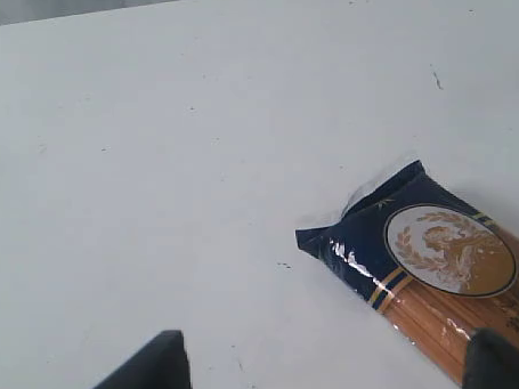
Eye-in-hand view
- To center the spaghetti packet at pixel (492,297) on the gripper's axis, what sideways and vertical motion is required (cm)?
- It's 7.7 centimetres right and 5.2 centimetres down in the gripper's frame.
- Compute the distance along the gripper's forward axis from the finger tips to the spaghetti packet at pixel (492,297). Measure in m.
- 0.128 metres forward.
